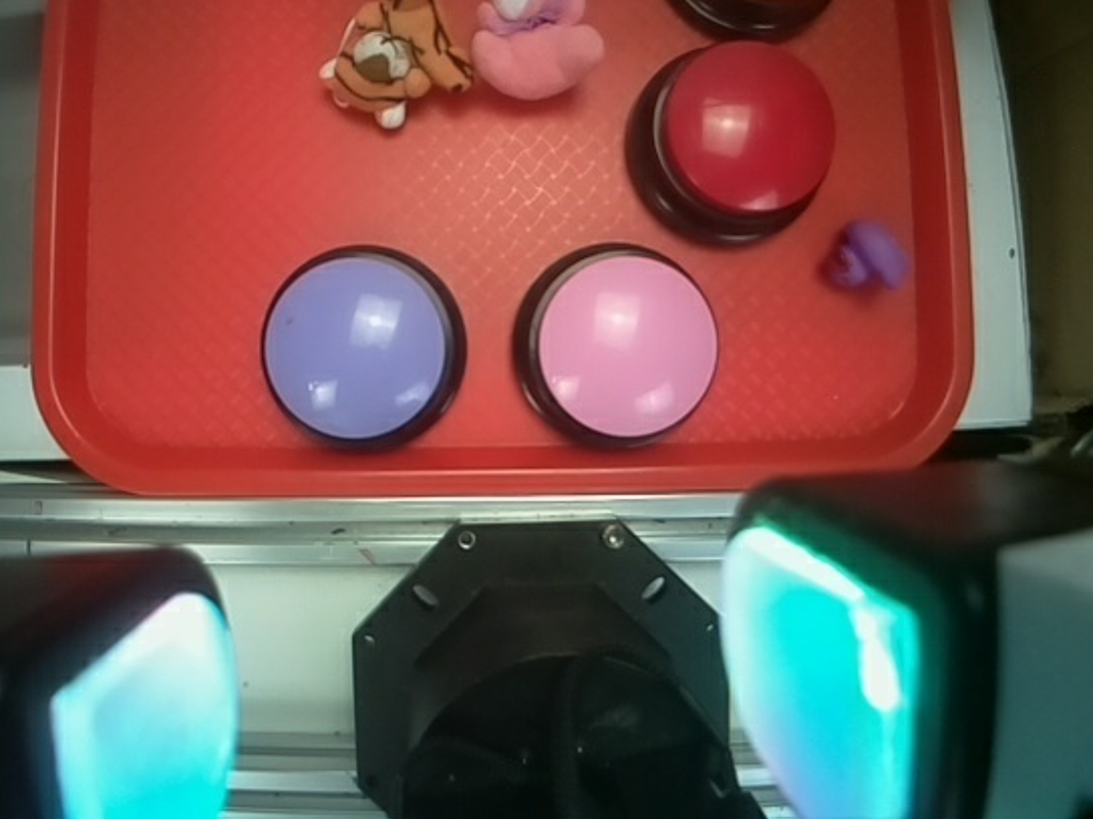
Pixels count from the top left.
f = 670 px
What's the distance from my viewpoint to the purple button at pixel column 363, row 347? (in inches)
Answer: 9.9 inches.
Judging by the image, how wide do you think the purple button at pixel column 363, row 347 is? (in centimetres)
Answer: 7.8 centimetres.
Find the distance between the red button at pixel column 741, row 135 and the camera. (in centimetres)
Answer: 25.7 centimetres.
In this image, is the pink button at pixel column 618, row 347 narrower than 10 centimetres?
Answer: Yes.
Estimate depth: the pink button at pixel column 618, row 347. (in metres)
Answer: 0.256 metres.
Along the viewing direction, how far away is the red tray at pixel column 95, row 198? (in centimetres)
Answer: 28.6 centimetres.
